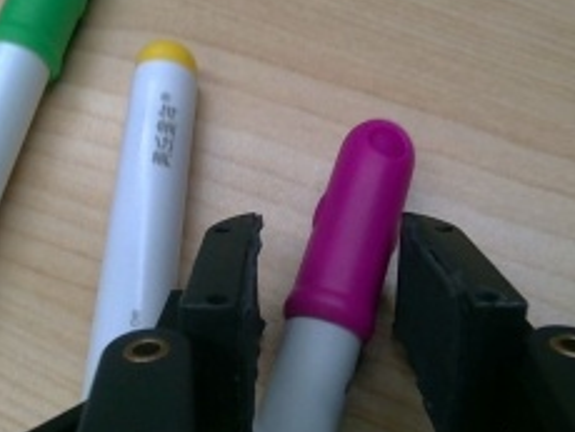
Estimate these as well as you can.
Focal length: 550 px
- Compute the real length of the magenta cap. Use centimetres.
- 3.8 cm
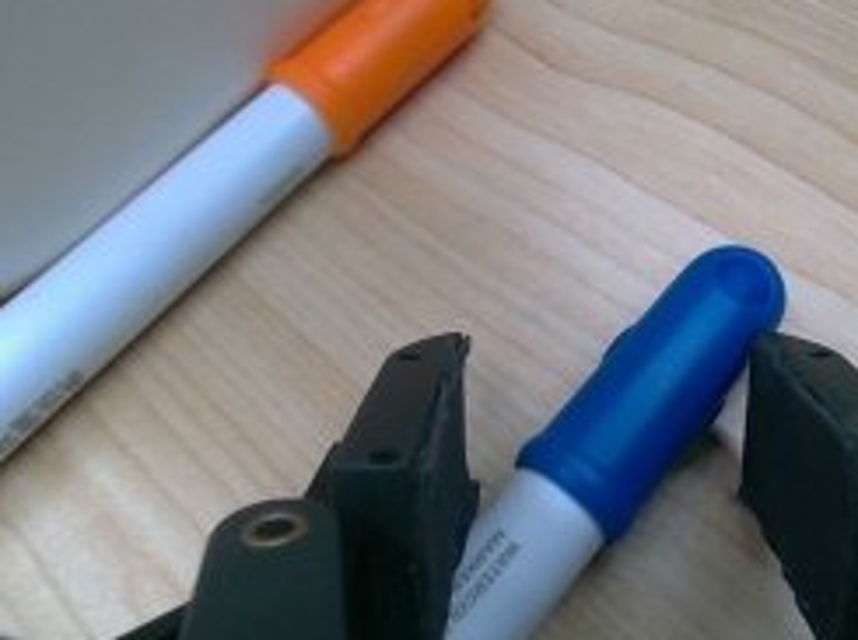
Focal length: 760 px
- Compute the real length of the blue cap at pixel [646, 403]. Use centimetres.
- 3.9 cm
